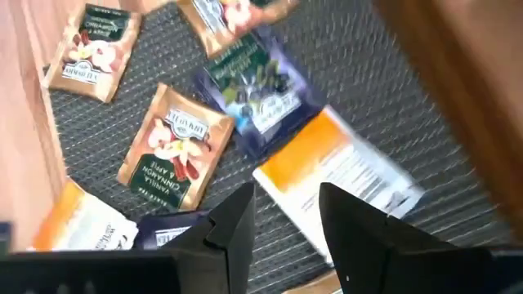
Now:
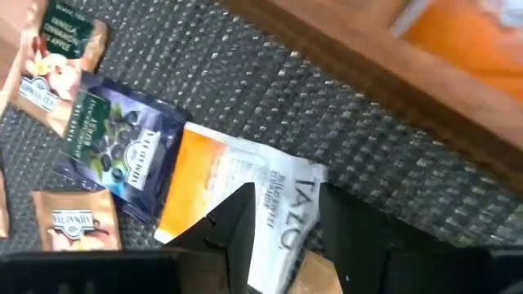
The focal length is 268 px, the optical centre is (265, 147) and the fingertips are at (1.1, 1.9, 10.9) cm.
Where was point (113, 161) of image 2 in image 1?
[249, 99]
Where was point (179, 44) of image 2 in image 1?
[347, 51]
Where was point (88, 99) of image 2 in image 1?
[253, 43]
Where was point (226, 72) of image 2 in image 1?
[373, 92]
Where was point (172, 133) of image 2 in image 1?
[311, 107]
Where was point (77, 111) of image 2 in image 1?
[236, 46]
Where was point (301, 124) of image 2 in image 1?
[419, 153]
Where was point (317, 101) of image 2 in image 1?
[435, 146]
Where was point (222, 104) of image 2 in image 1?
[357, 112]
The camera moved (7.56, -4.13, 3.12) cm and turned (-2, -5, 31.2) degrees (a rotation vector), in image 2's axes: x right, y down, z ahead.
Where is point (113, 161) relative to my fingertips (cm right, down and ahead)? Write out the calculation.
In image 1: (249, 99)
Lens distortion: small
With the camera's turn undone = (249, 99) rotated by (2, 5, -31.2) degrees = (246, 99)
Disparity in x = 246 - 113 = 133 px
Pixels from centre = 246 - 265 = -19 px
Depth = (focal length · move right - pixels from centre · move ahead) / disparity = (268 · 7.56 - (-19) · 3.12) / 133 = (2026.08 - (-59.28)) / 133 = 2085.36 / 133 = 15.7 cm
Right of the camera = (x - centre x) · depth / focal length = (113 - 265) · 15.7 / 268 = -8.9 cm
Down from the camera = (y - centre y) · depth / focal length = (161 - 147) · 15.7 / 268 = 0.8 cm
Offset = (right, down, depth) - fingertips = (-8.9, 0.8, 15.7) - (1.1, 1.9, 10.9) = (-10.0, -1.1, 4.8) cm
Would closing now pinch that exact spot? no
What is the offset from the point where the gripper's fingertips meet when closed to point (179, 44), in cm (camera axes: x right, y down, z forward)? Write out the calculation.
In image 1: (347, 51)
Lens distortion: small
With the camera's turn undone = (347, 51) rotated by (2, 5, -31.2) degrees = (306, 2)
Disparity in x = 306 - 179 = 127 px
Pixels from centre = 306 - 265 = 41 px
Depth = (focal length · move right - pixels from centre · move ahead) / disparity = (268 · 7.56 - 41 · 3.12) / 127 = (2026.08 - 127.92) / 127 = 1898.16 / 127 = 14.9 cm
Right of the camera = (x - centre x) · depth / focal length = (179 - 265) · 14.9 / 268 = -4.8 cm
Down from the camera = (y - centre y) · depth / focal length = (44 - 147) · 14.9 / 268 = -5.7 cm
Offset = (right, down, depth) - fingertips = (-4.8, -5.7, 14.9) - (1.1, 1.9, 10.9) = (-5.9, -7.6, 4.0) cm
Would closing now pinch that exact spot? no
